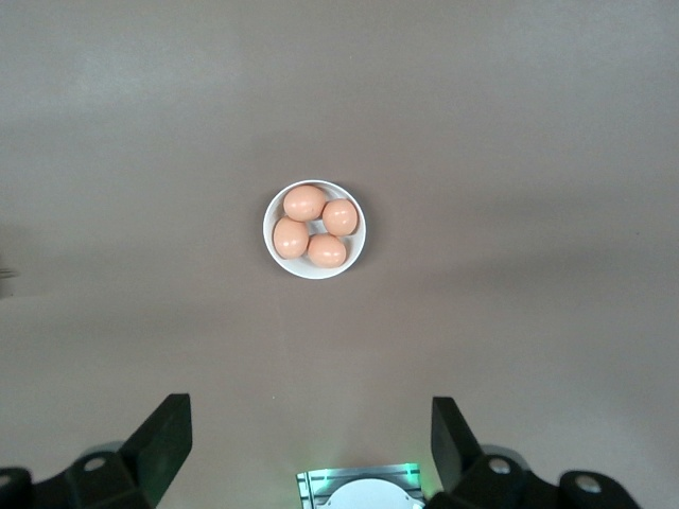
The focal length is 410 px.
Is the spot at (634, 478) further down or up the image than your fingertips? The spot at (634, 478) is further down in the image.
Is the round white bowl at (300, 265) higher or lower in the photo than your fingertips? The round white bowl at (300, 265) is higher in the photo.
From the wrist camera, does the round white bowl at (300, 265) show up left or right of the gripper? It's left for the round white bowl at (300, 265).
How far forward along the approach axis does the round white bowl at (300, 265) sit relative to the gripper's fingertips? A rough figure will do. 0.34 m.
